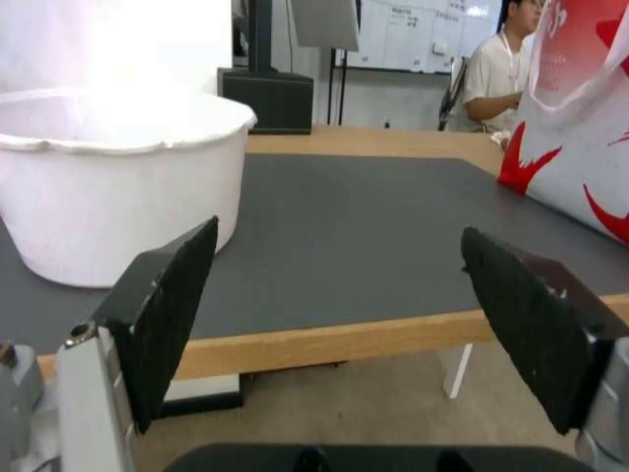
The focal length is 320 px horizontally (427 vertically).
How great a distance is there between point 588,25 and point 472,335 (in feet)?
1.071

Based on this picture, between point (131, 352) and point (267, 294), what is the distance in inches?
8.09

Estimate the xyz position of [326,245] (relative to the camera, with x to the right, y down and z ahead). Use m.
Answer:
(0.015, 0.008, 0.356)

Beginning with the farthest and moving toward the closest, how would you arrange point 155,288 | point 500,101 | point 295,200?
point 500,101
point 295,200
point 155,288

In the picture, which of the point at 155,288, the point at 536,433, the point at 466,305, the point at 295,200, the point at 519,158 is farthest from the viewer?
the point at 536,433

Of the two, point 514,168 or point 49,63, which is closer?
point 514,168

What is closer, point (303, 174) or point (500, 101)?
point (303, 174)

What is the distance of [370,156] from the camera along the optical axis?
0.651 metres

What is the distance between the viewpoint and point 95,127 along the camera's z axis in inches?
14.16

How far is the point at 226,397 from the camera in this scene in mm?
1111

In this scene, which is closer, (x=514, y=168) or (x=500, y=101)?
(x=514, y=168)

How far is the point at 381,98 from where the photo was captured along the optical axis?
10.565 ft

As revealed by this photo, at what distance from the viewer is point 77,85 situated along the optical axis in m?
0.742

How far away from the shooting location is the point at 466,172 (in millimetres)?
623

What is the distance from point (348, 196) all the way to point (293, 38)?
263.7cm

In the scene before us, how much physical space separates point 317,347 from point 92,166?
0.195 metres

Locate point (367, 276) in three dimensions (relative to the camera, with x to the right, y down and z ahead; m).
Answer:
(0.054, 0.030, 0.319)

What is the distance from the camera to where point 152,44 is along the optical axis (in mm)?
747

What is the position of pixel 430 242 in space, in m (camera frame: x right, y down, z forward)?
(0.142, 0.005, 0.386)

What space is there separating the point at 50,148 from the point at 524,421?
1495 millimetres

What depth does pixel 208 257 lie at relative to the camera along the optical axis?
123 millimetres

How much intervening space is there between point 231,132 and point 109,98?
0.681 ft

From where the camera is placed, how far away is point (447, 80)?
3296 mm
